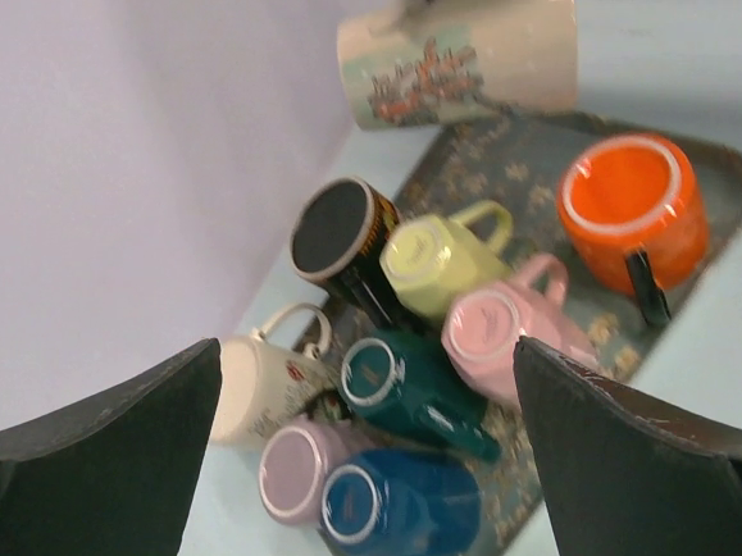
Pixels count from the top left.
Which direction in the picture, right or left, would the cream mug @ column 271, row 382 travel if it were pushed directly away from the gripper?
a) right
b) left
b)
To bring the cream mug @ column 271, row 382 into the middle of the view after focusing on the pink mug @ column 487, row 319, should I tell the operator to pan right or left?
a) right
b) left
b)
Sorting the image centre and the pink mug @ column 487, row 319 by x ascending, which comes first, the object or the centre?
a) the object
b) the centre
b)
